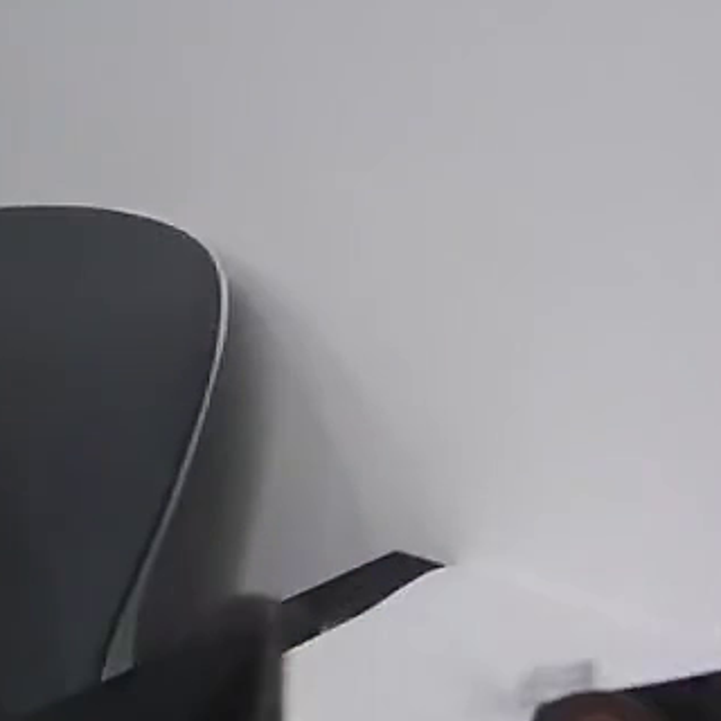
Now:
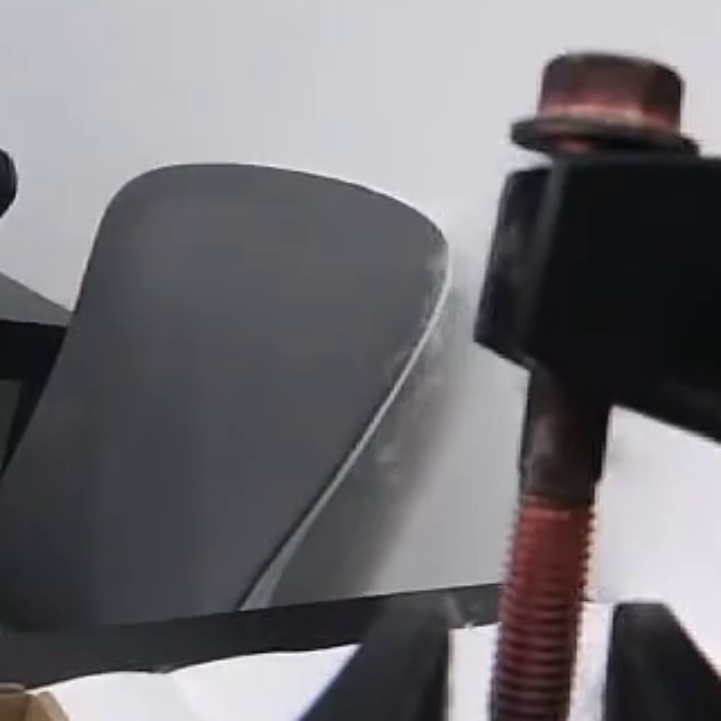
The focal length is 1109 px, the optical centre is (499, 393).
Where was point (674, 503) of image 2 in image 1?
[490, 453]
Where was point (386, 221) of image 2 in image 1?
[152, 242]
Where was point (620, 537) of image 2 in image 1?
[450, 493]
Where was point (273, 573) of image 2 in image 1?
[131, 610]
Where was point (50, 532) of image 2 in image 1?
out of view
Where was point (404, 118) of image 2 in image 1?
[143, 130]
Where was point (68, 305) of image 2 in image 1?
out of view
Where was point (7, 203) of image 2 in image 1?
out of view
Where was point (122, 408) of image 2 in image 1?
out of view
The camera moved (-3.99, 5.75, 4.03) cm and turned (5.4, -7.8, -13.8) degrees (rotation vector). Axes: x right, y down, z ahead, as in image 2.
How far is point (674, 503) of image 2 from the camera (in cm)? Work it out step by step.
Same point in image 1: (490, 453)
Lens distortion: small
Corrected for the turn = (490, 453) rotated by (-5.4, 7.8, 13.8) degrees = (614, 573)
Disparity in y = 573 - 503 = 70 px
Pixels from centre = 573 - 393 = 180 px
Depth = (focal length * move down - pixels from centre * move ahead) / disparity = (1109 * 5.75 - 180 * 4.03) / 70 = (6376.75 - 725.4) / 70 = 5651.35 / 70 = 80.7 cm
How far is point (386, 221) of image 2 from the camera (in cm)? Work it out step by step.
Same point in image 1: (152, 242)
Lens distortion: small
Corrected for the turn = (152, 242) rotated by (-5.4, 7.8, 13.8) degrees = (345, 292)
Disparity in y = 292 - 221 = 71 px
Pixels from centre = 292 - 393 = -101 px
Depth = (focal length * move down - pixels from centre * move ahead) / disparity = (1109 * 5.75 - (-101) * 4.03) / 71 = (6376.75 - (-407.03)) / 71 = 6783.78 / 71 = 95.5 cm
